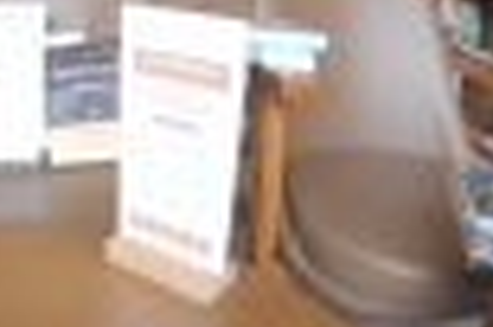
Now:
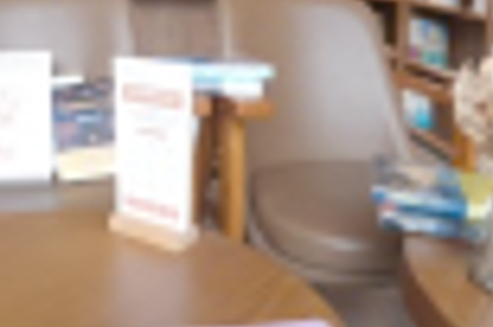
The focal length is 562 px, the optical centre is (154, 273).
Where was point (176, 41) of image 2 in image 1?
out of view
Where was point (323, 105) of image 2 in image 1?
[371, 86]
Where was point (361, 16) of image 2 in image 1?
out of view
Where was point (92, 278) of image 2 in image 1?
out of view
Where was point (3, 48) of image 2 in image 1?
out of view
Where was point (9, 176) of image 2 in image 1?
out of view
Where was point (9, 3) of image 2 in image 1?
out of view
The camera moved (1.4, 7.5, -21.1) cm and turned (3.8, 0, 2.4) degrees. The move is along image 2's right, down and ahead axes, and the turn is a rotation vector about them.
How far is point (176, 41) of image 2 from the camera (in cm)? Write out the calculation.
Same point in image 1: out of view, so can't triangulate
Depth by eye ~ 217.4 cm
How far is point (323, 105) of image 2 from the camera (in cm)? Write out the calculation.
Same point in image 1: (371, 86)
Lens distortion: too large to triangulate
Depth by eye ~ 123.3 cm
